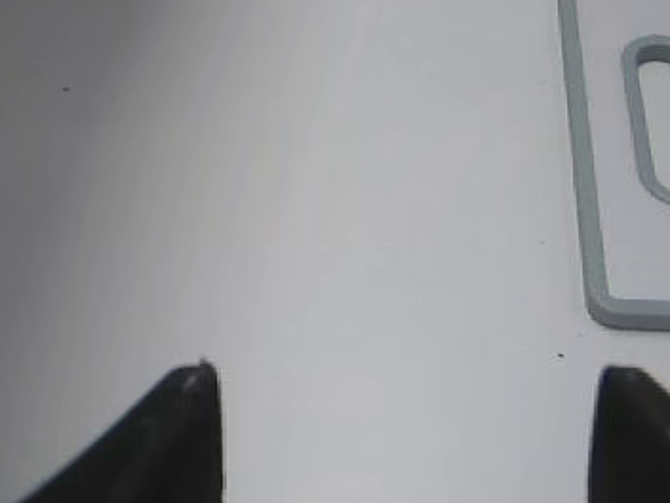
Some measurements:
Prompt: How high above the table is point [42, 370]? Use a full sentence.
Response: Relative to the table, the height of point [42, 370] is 0mm.

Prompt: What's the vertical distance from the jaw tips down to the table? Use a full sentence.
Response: The tool tip's height over the table is 223mm.

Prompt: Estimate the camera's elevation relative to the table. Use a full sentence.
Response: The lens's height over the table is 336mm.

